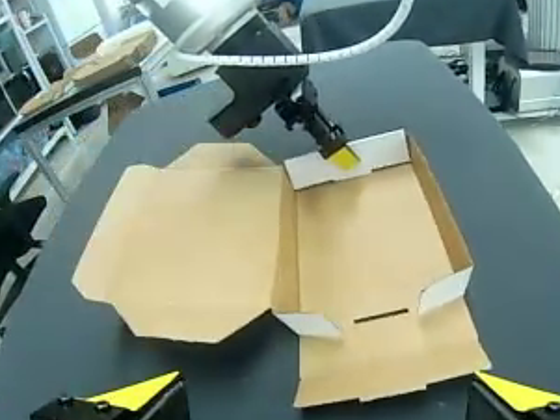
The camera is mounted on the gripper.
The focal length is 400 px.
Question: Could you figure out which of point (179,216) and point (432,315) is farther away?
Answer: point (179,216)

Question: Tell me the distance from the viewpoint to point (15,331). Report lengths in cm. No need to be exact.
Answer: 44

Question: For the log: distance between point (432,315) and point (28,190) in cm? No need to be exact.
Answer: 335

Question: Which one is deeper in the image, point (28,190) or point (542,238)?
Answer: point (28,190)

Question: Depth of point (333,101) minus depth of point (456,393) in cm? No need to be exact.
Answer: 37

